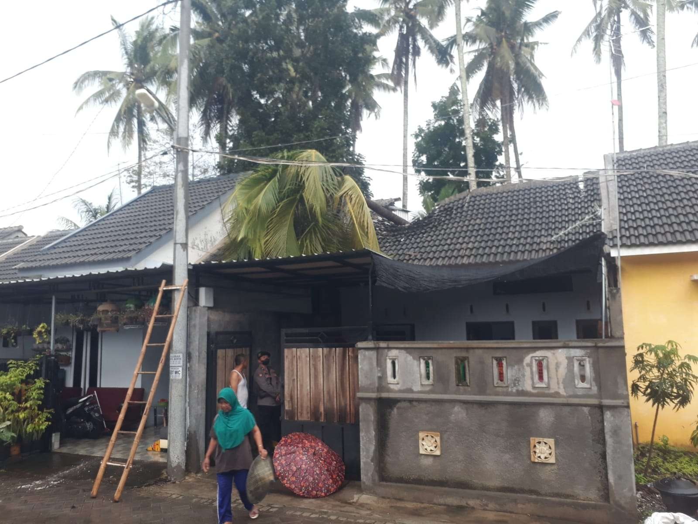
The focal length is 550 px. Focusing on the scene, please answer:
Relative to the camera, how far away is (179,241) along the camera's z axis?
25.7 feet

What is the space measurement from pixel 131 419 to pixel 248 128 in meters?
12.1

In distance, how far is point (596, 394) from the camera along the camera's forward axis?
571 cm

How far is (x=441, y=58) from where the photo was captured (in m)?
25.9

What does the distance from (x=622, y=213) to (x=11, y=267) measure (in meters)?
13.2

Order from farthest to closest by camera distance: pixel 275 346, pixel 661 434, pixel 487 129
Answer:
pixel 487 129, pixel 275 346, pixel 661 434

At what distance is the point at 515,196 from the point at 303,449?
8076 millimetres

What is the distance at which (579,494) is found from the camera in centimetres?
569

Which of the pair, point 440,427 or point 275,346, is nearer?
point 440,427

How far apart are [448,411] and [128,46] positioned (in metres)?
26.0

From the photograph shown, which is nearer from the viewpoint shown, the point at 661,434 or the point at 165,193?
the point at 661,434

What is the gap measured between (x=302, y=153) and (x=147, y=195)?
5.23m

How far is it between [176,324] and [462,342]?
3973mm

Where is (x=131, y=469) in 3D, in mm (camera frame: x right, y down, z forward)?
(-3282, 3124, 8219)

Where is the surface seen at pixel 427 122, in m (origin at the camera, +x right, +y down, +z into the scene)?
(3.37, -5.95, 23.38)

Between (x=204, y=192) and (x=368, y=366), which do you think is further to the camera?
(x=204, y=192)

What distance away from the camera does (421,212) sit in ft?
67.1

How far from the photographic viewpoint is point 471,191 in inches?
523

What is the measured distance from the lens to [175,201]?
317 inches

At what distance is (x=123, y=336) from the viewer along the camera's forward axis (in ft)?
38.7

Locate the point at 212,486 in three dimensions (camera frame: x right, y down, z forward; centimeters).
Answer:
(-182, 299, 726)

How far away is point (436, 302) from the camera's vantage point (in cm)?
1112

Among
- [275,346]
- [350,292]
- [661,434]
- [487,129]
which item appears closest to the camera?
[661,434]
